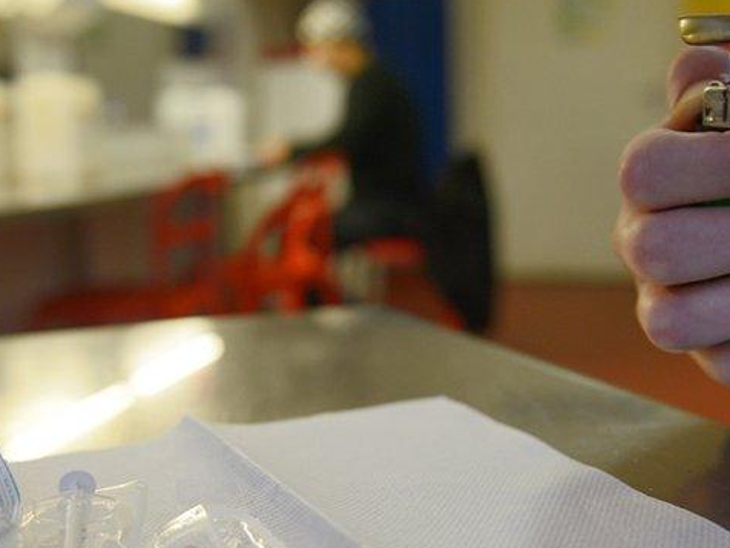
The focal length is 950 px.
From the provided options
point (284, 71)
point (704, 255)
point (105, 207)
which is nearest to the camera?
point (704, 255)

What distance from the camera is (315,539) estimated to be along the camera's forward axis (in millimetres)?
399

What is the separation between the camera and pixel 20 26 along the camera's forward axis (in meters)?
2.76

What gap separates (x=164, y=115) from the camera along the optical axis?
3.83 meters

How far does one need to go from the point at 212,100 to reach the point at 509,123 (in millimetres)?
2126

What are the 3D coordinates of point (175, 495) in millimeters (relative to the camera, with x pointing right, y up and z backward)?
(-92, -107, -453)

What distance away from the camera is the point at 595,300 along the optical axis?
4944mm

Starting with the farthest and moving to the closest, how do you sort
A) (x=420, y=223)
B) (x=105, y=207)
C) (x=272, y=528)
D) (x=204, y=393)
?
(x=420, y=223) → (x=105, y=207) → (x=204, y=393) → (x=272, y=528)

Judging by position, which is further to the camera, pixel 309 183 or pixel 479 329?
pixel 479 329

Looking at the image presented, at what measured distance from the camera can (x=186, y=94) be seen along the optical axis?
3.82 metres

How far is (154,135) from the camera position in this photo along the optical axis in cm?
381

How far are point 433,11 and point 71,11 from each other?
318 centimetres

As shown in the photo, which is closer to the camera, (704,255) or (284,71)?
(704,255)

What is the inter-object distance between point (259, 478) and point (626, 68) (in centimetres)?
507

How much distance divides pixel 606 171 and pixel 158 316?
3718mm

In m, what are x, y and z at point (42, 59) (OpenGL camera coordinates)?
(-1.00, 0.66, -2.91)

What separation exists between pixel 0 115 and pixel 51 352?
212 cm

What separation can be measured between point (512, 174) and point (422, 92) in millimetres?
785

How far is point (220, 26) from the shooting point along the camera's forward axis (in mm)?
4380

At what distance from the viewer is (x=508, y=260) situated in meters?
5.54

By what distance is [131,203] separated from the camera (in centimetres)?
246

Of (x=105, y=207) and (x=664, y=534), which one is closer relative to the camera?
(x=664, y=534)

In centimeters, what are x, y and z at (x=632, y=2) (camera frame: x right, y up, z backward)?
(139, 141, -514)
